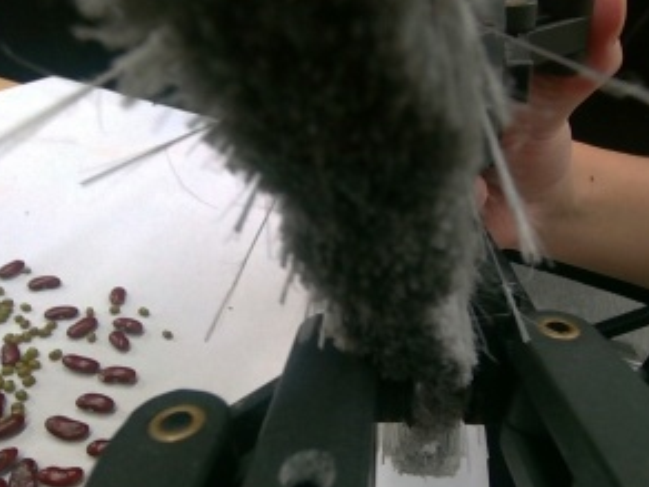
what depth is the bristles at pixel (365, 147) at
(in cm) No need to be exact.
5 centimeters
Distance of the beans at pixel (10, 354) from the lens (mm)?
245 millimeters
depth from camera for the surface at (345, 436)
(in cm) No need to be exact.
6 centimeters
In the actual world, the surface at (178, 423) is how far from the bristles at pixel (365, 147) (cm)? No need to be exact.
4 centimeters
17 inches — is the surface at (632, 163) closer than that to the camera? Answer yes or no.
Yes
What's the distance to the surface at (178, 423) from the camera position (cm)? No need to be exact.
6 centimeters
